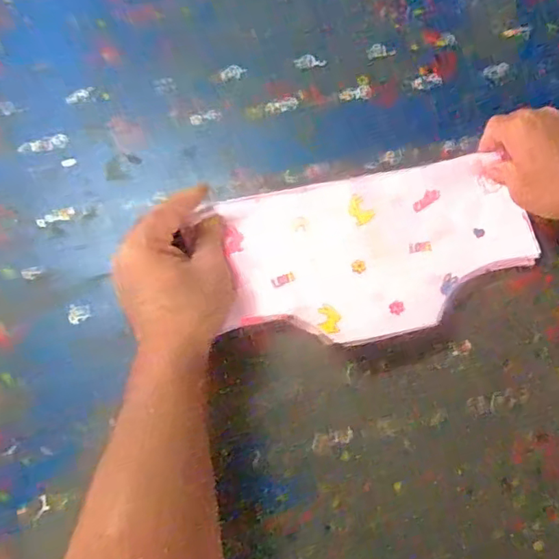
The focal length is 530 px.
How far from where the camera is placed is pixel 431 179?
19.32 inches

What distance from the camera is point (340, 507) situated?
0.427 m

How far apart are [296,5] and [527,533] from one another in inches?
22.70

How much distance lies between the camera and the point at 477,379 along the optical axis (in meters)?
0.431

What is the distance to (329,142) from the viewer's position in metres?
0.547

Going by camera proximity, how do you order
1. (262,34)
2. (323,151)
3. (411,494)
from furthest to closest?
(262,34), (323,151), (411,494)

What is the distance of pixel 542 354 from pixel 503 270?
82 millimetres

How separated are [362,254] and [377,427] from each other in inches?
5.99

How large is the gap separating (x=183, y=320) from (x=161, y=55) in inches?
12.97

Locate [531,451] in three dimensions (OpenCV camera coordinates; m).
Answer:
(0.208, 0.143, 0.405)

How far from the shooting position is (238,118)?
0.572m

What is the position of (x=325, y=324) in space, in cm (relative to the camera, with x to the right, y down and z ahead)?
(4.1, 3.7, 44.9)

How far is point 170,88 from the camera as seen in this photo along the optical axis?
60.1cm

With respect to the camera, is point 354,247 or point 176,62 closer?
point 354,247

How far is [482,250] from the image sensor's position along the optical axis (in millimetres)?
456

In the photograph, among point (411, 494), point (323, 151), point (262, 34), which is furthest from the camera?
point (262, 34)

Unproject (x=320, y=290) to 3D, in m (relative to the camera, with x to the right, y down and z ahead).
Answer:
(0.039, 0.010, 0.468)

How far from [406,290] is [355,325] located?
2.19 inches

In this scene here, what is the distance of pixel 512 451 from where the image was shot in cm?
40.6

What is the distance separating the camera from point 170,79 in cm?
60.8

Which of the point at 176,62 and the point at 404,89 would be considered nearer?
the point at 404,89

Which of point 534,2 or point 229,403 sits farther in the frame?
point 534,2

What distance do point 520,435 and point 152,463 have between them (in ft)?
0.924
